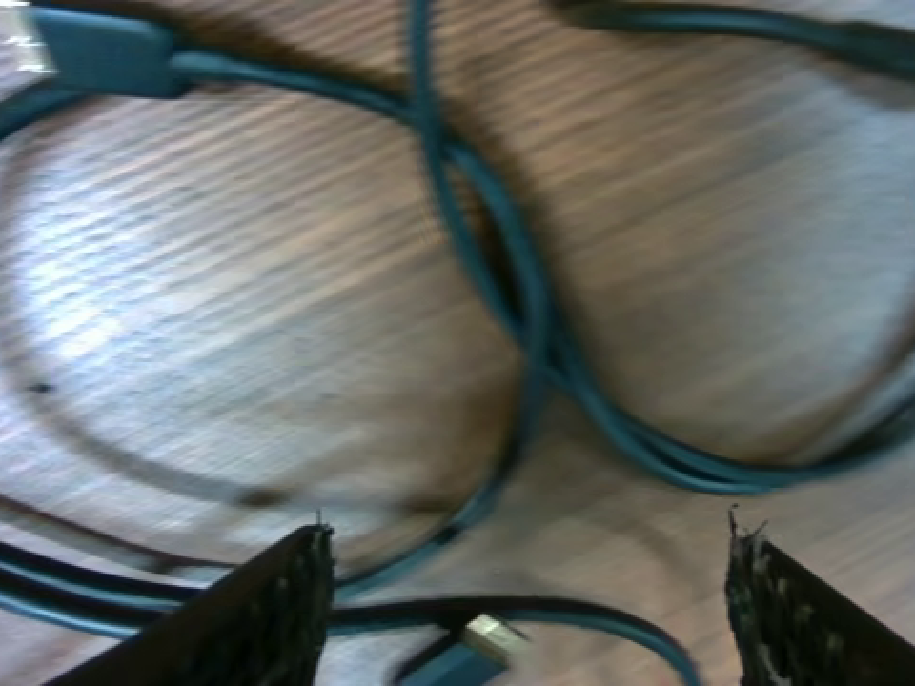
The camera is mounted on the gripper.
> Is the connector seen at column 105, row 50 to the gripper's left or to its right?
Left
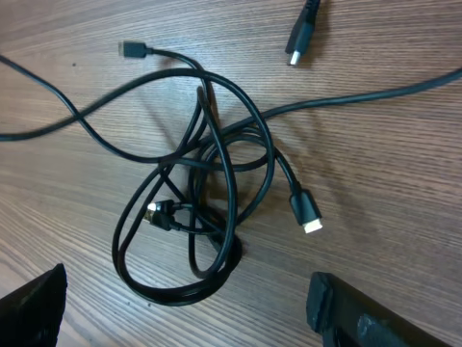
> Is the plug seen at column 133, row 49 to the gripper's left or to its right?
Left
